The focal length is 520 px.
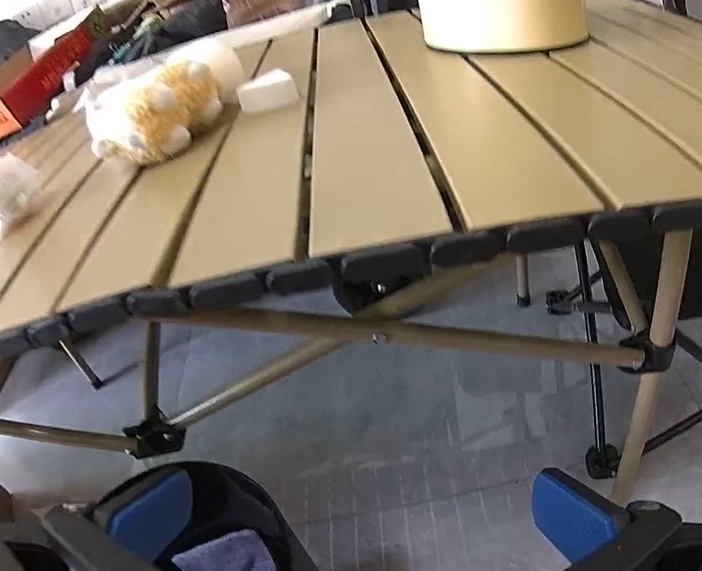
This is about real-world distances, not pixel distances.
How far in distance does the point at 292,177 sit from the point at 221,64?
196 mm

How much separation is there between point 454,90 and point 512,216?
0.16m

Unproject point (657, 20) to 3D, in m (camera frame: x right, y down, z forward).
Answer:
(0.316, -0.292, 0.433)

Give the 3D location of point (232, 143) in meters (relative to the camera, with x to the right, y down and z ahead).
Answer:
(-0.075, -0.091, 0.318)

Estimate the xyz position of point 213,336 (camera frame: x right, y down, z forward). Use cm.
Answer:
(-26.8, 9.5, 99.4)

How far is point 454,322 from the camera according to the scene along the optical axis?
87.0cm

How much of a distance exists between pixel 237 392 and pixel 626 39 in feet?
1.40

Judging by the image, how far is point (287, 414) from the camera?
0.79 meters

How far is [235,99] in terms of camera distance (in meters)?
0.41

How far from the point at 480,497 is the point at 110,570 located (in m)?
0.62

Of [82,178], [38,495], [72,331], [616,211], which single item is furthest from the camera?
[38,495]

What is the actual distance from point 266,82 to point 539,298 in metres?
0.66

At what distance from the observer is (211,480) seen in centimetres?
42.1

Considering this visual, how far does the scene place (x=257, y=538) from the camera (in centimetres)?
47.2

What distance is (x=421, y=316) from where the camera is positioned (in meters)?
0.90

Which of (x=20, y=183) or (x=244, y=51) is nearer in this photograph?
(x=20, y=183)

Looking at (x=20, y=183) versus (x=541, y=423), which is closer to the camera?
(x=20, y=183)

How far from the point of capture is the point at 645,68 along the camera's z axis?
0.31m

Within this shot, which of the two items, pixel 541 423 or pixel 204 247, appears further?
pixel 541 423

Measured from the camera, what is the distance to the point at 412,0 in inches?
24.99

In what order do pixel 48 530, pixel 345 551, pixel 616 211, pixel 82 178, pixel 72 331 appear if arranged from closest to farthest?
pixel 48 530
pixel 616 211
pixel 72 331
pixel 82 178
pixel 345 551

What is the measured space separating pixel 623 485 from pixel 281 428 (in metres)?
0.50

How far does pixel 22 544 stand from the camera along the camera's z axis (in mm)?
69
